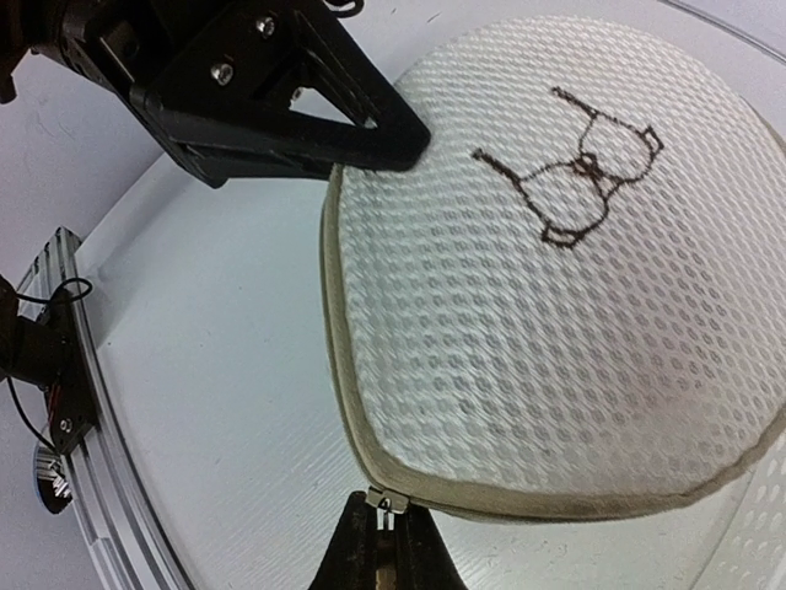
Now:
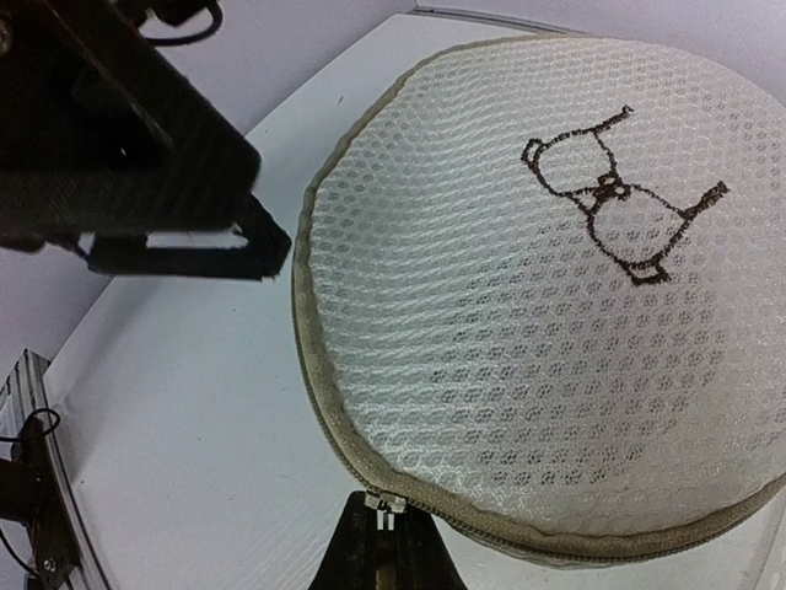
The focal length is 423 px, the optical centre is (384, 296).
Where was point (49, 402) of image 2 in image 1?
[80, 274]
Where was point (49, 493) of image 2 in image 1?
[74, 356]
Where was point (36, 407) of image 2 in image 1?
[66, 278]
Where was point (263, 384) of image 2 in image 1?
[308, 237]
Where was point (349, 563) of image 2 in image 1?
on the gripper
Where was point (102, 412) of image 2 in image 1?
[137, 276]
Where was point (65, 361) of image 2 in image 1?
[100, 238]
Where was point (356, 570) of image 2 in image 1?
on the gripper
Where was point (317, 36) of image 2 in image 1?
out of view
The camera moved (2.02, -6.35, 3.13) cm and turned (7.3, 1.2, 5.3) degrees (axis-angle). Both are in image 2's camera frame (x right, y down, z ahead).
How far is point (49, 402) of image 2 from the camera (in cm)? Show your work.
Match in image 1: (80, 274)
Lens distortion: too large to triangulate
Depth by eye ≈ 39.0 cm
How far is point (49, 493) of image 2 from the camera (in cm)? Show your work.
Match in image 1: (74, 356)
Lens distortion: too large to triangulate
Depth by eye ≈ 29.7 cm
